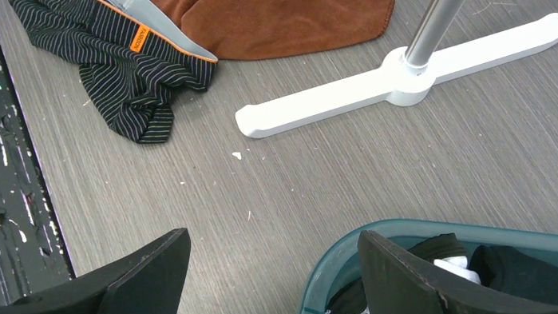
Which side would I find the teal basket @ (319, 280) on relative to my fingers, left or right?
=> From the hand's current position, the teal basket @ (319, 280) is to the right.
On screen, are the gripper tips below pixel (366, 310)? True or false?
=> False.
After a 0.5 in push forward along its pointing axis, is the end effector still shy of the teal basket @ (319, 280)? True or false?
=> True
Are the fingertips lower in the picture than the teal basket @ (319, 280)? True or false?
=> False.
